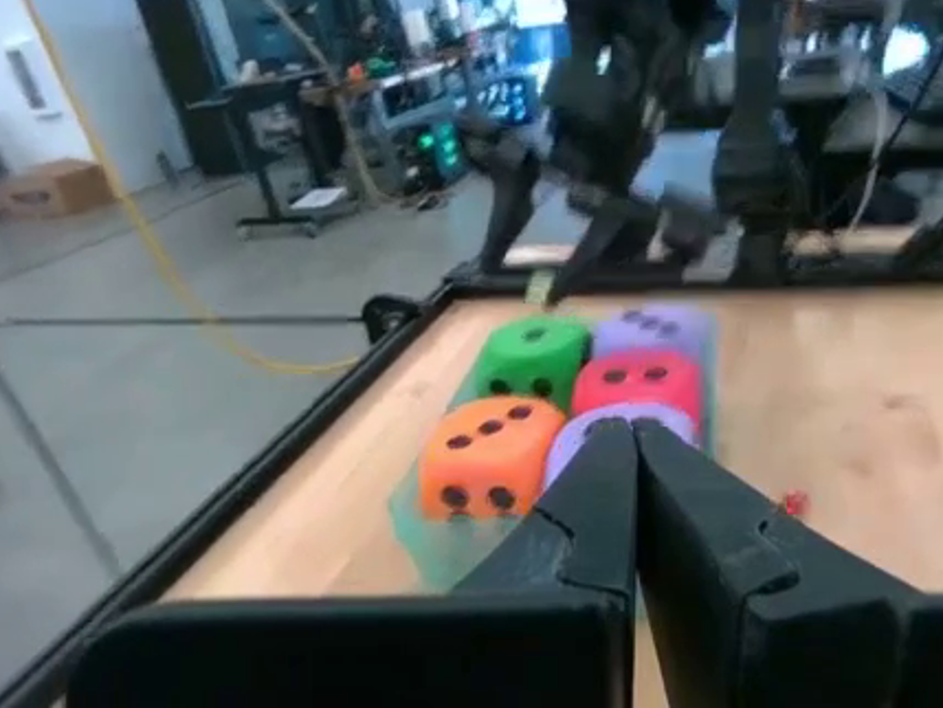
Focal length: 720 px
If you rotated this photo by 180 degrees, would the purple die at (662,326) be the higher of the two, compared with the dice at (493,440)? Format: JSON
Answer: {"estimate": "no"}
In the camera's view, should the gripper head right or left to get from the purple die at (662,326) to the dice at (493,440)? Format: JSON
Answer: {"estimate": "left"}
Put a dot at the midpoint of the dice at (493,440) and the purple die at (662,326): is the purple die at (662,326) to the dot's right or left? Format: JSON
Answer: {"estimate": "right"}
